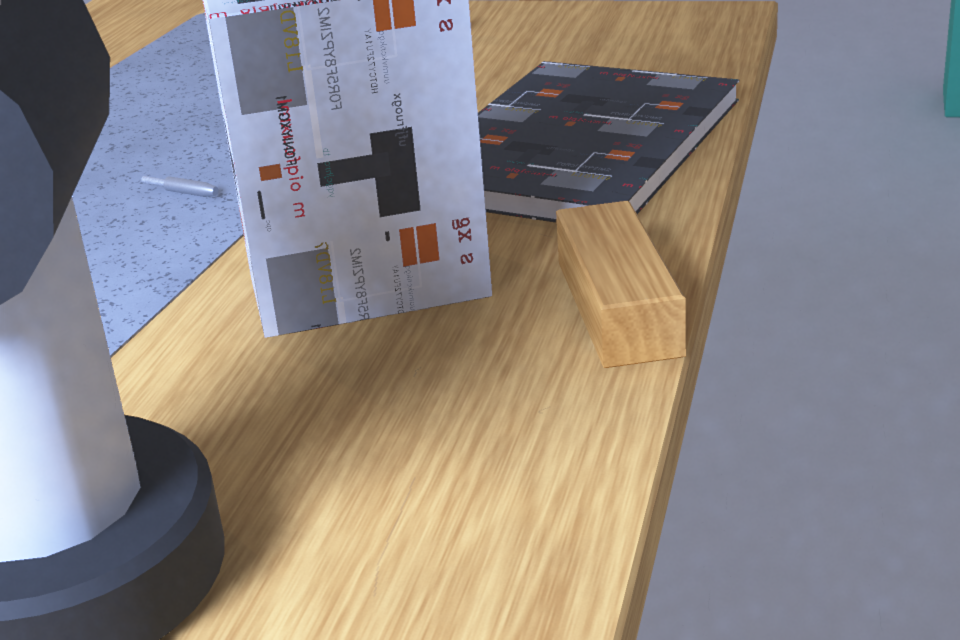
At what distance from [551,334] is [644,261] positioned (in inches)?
2.01

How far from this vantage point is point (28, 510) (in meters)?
0.428

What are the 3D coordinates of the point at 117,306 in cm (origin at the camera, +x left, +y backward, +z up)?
(17.0, -65.4, 0.6)

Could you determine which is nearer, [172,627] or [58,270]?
[58,270]

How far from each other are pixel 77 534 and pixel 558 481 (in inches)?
6.73

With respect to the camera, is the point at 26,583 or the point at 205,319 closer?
the point at 26,583

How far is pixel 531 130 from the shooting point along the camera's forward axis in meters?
0.775

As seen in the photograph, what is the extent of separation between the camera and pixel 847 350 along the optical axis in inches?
81.53

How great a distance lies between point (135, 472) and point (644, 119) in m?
0.410

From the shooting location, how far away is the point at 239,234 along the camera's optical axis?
0.713 m

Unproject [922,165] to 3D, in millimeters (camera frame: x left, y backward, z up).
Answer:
(-832, -2623, 290)

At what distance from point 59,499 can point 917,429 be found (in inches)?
63.87

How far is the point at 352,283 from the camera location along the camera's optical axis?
2.022 ft

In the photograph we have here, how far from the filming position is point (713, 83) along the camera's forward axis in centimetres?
81.8

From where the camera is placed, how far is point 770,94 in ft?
9.842

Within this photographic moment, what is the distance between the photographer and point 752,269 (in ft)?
7.593

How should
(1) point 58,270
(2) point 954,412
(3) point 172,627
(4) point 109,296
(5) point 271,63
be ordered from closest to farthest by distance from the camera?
(1) point 58,270
(3) point 172,627
(5) point 271,63
(4) point 109,296
(2) point 954,412
